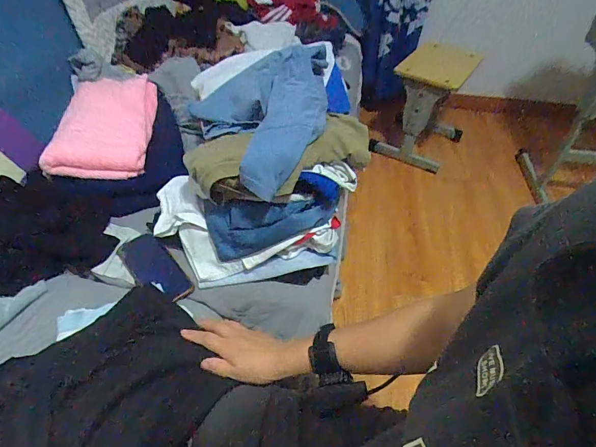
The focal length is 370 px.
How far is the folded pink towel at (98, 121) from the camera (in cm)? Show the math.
Edges: (38, 159), (145, 159)
True size ≈ 22.3 cm
Size in pixels = 145 - 38 = 107 px
Distance = focal length × true size / size in pixels = 370 × 22.3 / 107 = 77.1 cm
